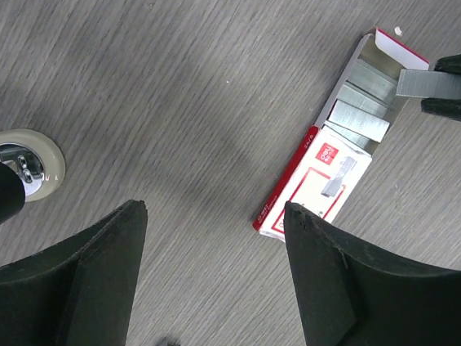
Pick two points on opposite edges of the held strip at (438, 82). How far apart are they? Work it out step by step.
Real size ≈ 1.2 cm
Edge pixels: (438, 98), (439, 72)
Apparent size = sqrt((439 - 438)^2 + (98 - 72)^2) = 26 px
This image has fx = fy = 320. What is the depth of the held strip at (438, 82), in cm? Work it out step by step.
Depth = focal length * real size / apparent size = 320 * 1.2 / 26 = 14.8 cm
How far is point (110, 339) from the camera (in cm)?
10.0
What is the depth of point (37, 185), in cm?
16.1
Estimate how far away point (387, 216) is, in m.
0.21
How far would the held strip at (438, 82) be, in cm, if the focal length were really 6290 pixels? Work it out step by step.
Depth = focal length * real size / apparent size = 6290 * 1.2 / 26 = 290.3 cm
